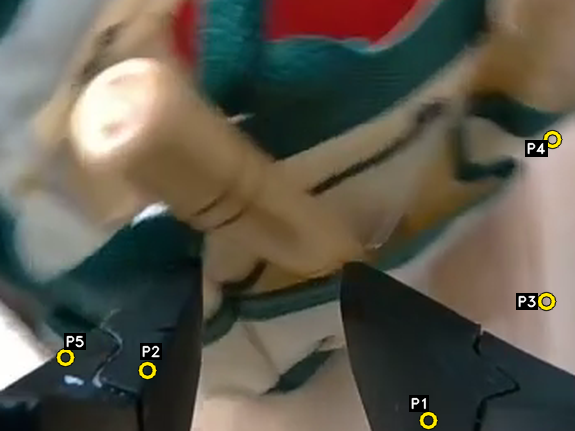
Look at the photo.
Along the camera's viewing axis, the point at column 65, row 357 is 6.4 cm out.
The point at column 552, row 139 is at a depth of 26.5 cm.
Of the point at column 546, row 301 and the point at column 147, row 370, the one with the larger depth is the point at column 546, row 301.
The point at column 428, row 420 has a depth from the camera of 7.3 cm.
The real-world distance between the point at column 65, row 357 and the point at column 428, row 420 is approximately 4.8 cm.
